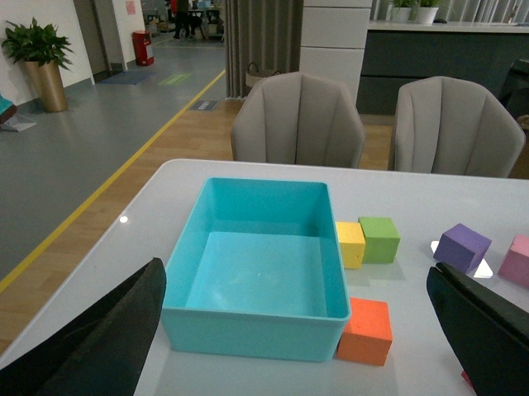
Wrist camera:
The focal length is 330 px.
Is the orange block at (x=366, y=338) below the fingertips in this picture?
yes

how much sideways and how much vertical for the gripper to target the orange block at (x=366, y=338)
0.119 metres right, 0.282 metres down

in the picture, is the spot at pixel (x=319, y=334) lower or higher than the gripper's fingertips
lower

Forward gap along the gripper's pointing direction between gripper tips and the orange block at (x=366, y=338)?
0.192 metres

